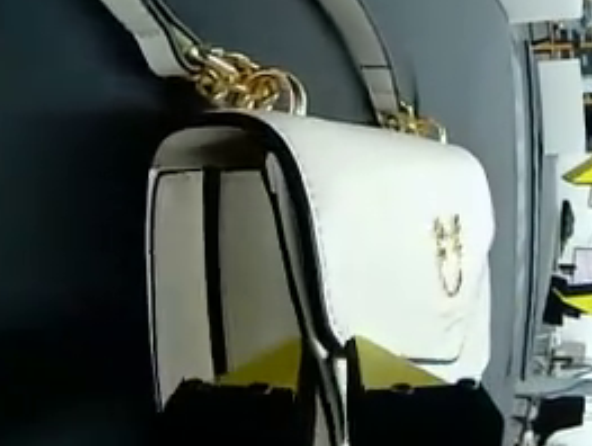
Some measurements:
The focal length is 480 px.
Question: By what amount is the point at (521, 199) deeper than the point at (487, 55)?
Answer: 285mm farther.

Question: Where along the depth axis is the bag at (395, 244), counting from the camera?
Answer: 135mm, roughly.

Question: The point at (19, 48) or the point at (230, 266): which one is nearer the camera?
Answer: Closer: the point at (19, 48)

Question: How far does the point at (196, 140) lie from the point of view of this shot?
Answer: 119mm or so.

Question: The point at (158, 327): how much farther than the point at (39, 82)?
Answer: That's about 28mm.

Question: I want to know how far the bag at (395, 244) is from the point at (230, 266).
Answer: Around 48mm, point to point.

